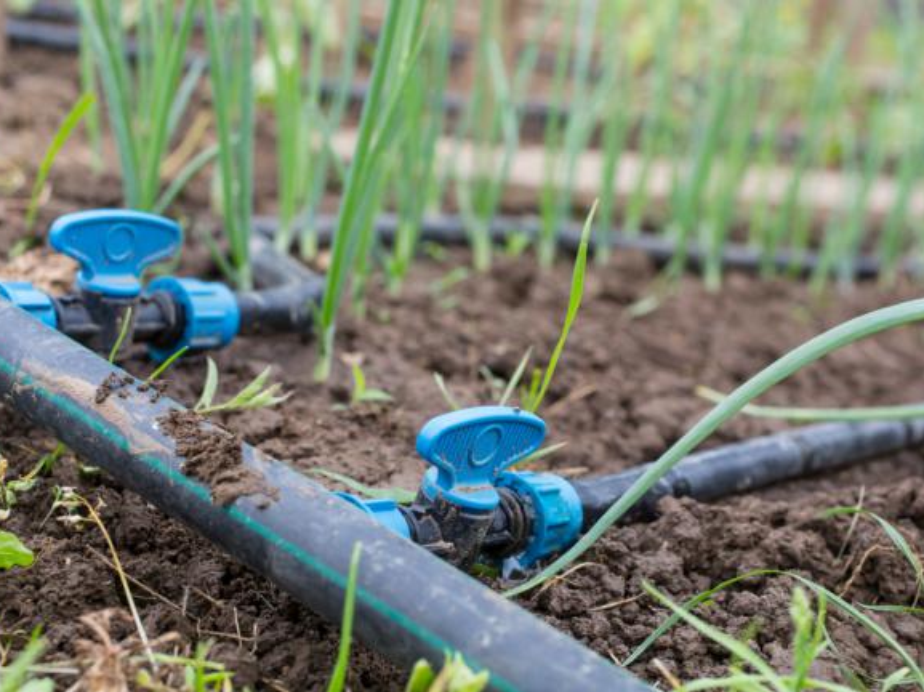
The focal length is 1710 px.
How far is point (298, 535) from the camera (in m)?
0.46
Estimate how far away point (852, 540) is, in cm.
58.0
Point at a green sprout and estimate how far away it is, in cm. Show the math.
Position in the image: (242, 398)
Endpoints: (200, 394), (289, 393)
Apparent size = sqrt((289 - 200)^2 + (394 - 393)^2) = 89 px
True size ≈ 2.9 cm
Distance = focal length * true size / apparent size = 1710 * 2.9 / 89 = 55.7 cm
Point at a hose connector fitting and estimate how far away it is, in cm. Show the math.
Position in the image: (546, 513)
Endpoints: (538, 473), (553, 553)
Apparent size = sqrt((553 - 538)^2 + (553 - 473)^2) = 81 px
True size ≈ 2.5 cm
Distance = focal length * true size / apparent size = 1710 * 2.5 / 81 = 52.8 cm
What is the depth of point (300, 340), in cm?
68.8
